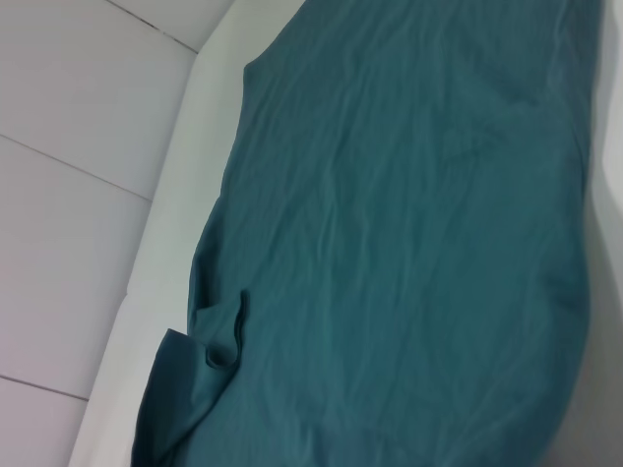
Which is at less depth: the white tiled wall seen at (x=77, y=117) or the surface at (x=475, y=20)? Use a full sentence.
In the depth comparison of the white tiled wall seen at (x=77, y=117) and the surface at (x=475, y=20), the closer one is the surface at (x=475, y=20).
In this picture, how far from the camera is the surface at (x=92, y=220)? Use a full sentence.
Along the camera's viewing axis, the surface at (x=92, y=220) is 110.0cm out.
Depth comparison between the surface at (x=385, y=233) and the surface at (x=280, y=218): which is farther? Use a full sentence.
Comparing the surface at (x=280, y=218) and the surface at (x=385, y=233), the more distant object is the surface at (x=280, y=218).
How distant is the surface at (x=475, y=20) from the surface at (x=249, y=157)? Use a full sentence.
The distance separating the surface at (x=249, y=157) and the surface at (x=475, y=20) is roughly 37.9cm.
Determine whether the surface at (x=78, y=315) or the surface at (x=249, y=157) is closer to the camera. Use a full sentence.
Of the surface at (x=78, y=315) and the surface at (x=249, y=157), the one in front from the camera's view is the surface at (x=249, y=157).
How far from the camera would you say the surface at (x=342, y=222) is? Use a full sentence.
The estimated depth of the surface at (x=342, y=222) from the camera is 49.9cm.
